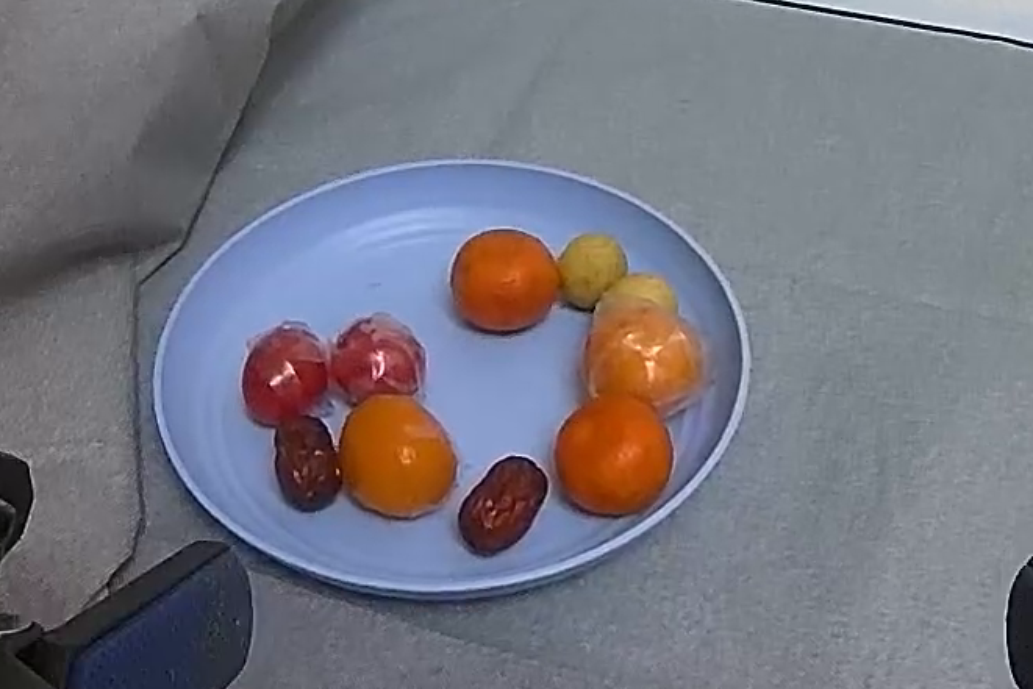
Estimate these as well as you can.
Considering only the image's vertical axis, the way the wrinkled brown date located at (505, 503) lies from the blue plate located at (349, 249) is down.
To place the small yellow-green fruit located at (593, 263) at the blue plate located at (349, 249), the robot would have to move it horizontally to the left in the image.
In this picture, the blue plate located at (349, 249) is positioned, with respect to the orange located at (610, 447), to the left.
